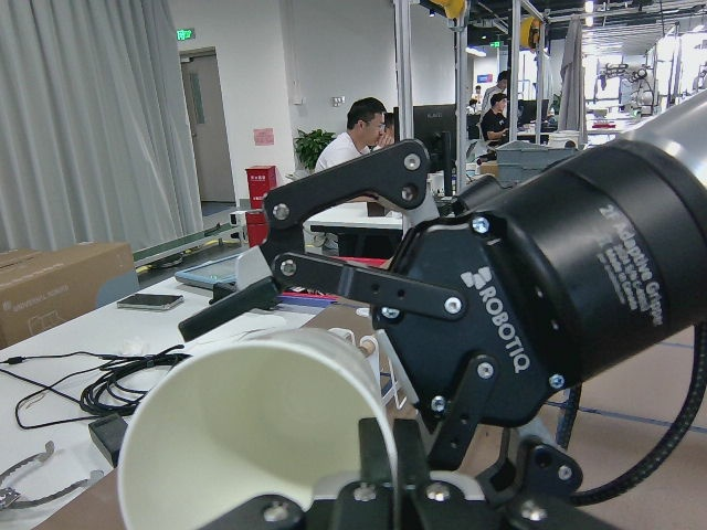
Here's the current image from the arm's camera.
The range from the camera to the spot at pixel <654, 304> is 0.161 m.
Between the spot at pixel <42, 175> and the spot at pixel <578, 358>, the one that comes first in depth is the spot at pixel <578, 358>.
The spot at pixel <116, 393> has a depth from the camera of 0.912 m.
From the look of it, the spot at pixel <673, 416> is 0.639 m from the camera.
Seen from the camera, the spot at pixel <628, 442> lies at a depth of 0.599 m.
Going straight from the spot at pixel <578, 358> to the spot at pixel <628, 442> covers 0.530 m.
Along the camera's viewing axis, the spot at pixel <41, 183> is 3.450 m out.
The straight-line distance between the spot at pixel <41, 183> and the spot at pixel <654, 304> is 4.009 m.
